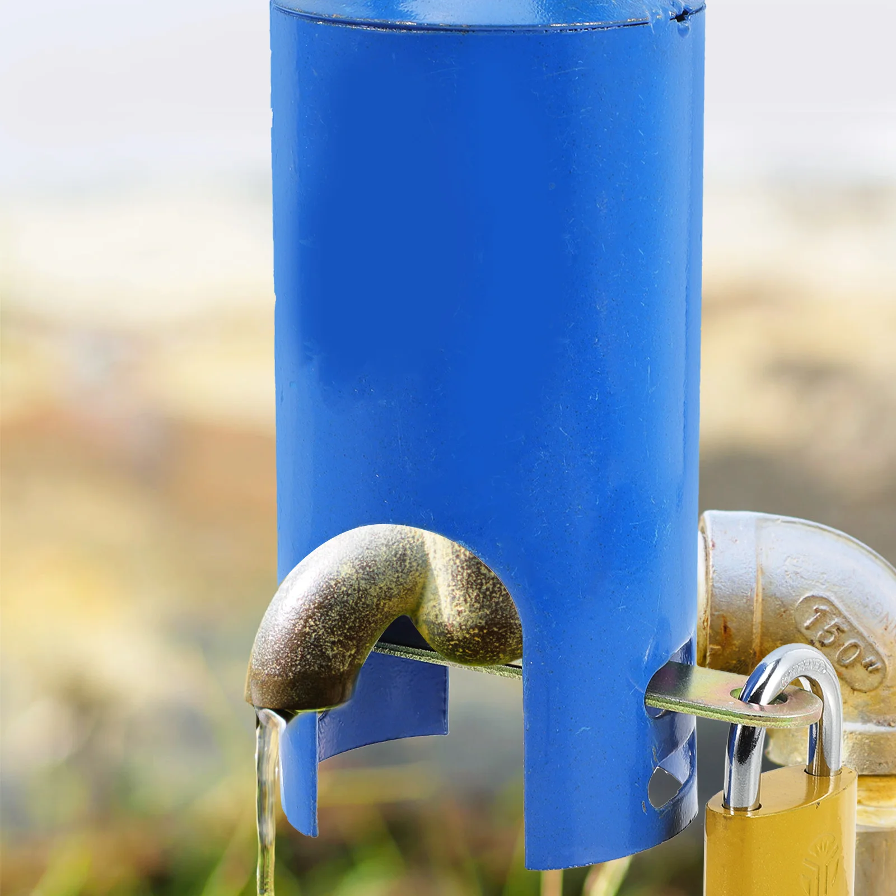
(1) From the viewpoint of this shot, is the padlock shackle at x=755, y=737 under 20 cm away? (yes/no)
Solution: no
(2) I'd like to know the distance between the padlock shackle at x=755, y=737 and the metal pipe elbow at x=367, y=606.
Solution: 9.8 cm
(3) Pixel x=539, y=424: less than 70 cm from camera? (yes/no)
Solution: yes
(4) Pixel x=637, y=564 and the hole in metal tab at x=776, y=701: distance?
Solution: 4.7 cm
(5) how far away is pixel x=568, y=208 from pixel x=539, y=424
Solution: 4.9 cm
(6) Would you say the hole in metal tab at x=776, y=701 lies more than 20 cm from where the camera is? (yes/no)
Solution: yes
